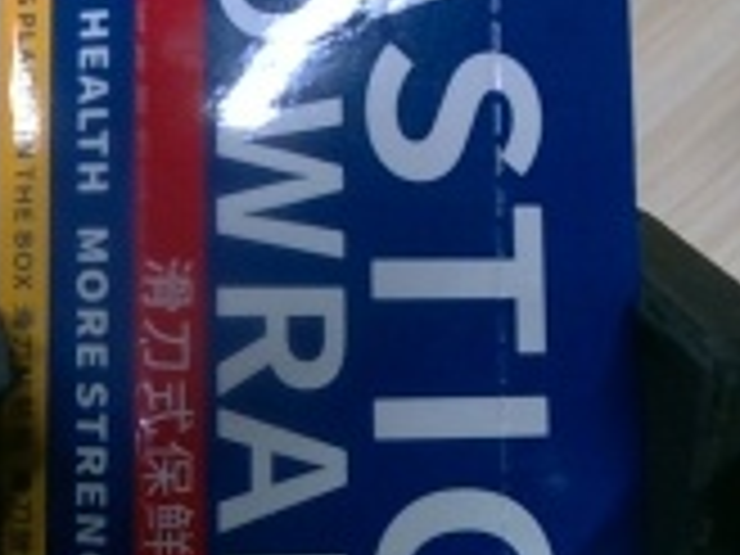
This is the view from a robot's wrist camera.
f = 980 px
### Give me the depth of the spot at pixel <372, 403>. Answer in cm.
8 cm

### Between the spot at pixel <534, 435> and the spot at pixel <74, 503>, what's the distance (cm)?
4 cm

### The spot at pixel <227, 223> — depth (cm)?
8 cm

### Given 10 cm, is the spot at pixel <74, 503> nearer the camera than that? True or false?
True

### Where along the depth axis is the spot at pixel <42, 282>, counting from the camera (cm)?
8 cm

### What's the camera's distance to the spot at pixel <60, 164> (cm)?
8 cm

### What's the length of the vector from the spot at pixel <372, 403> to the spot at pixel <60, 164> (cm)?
3 cm

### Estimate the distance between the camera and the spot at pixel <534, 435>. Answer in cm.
8 cm

